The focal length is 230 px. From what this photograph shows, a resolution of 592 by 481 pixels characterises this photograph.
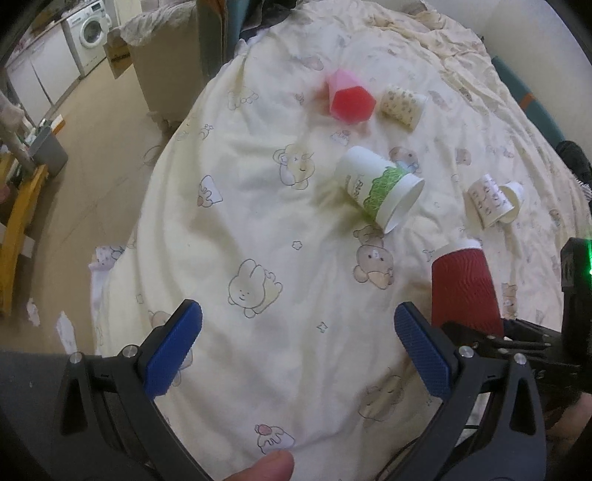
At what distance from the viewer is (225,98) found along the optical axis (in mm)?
226

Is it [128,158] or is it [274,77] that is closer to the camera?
[274,77]

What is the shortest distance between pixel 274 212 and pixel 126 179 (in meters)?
0.889

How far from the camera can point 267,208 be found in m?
0.222

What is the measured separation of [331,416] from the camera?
5.47 inches

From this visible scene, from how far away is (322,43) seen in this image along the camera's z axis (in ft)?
1.091

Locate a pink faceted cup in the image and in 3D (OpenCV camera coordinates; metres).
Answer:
(349, 96), at (0.071, -0.190, 0.261)

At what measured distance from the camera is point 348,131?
0.293 meters

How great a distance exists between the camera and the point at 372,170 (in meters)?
0.207

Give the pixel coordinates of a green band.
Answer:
[381,186]

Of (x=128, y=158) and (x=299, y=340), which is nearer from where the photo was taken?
(x=299, y=340)

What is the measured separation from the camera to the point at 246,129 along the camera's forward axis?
0.229 metres

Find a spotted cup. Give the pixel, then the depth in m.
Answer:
(402, 105), 0.290 m

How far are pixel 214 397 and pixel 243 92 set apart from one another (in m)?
0.313

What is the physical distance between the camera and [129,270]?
0.576 feet

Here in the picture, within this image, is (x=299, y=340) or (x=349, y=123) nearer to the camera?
(x=299, y=340)

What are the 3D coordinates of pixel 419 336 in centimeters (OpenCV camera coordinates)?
(5.2, 4.2, 8.0)

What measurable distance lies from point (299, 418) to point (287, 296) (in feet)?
0.345

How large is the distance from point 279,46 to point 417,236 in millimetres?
381

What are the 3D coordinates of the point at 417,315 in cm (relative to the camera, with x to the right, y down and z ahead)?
(5.5, 3.6, 9.1)
